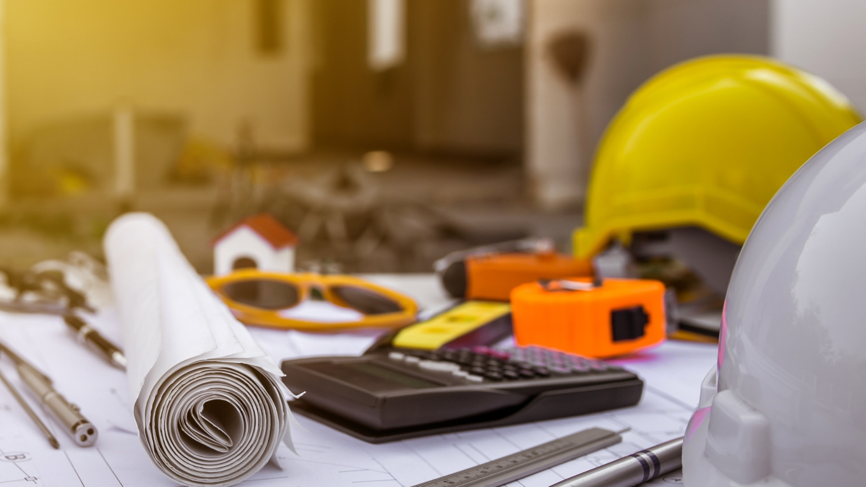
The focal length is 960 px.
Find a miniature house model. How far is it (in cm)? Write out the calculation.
Location: (255, 246)
Edges: (214, 251), (298, 241)
Size in pixels = √((298 − 214)² + (251 − 241)²) = 85 px
Actual size ≈ 6.6 cm
Depth = focal length × actual size ÷ size in pixels = 960 × 6.6 ÷ 85 = 74.5 cm
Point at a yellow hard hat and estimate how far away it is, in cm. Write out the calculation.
Location: (707, 146)
Edges: (574, 232), (831, 87)
Size in pixels = √((831 − 574)² + (232 − 87)²) = 295 px
Actual size ≈ 21.4 cm
Depth = focal length × actual size ÷ size in pixels = 960 × 21.4 ÷ 295 = 69.6 cm
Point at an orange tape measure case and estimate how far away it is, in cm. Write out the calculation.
Location: (589, 315)
Edges: (513, 315), (663, 315)
Size in pixels = 663 − 513 = 150 px
Actual size ≈ 8.8 cm
Depth = focal length × actual size ÷ size in pixels = 960 × 8.8 ÷ 150 = 56.3 cm
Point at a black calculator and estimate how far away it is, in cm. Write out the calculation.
Location: (454, 388)
Edges: (292, 391), (641, 383)
Size in pixels = √((641 − 292)² + (391 − 383)²) = 349 px
Actual size ≈ 16.9 cm
Depth = focal length × actual size ÷ size in pixels = 960 × 16.9 ÷ 349 = 46.5 cm
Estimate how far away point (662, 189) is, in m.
0.71
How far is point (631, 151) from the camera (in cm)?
73.0
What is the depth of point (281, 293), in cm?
67.7
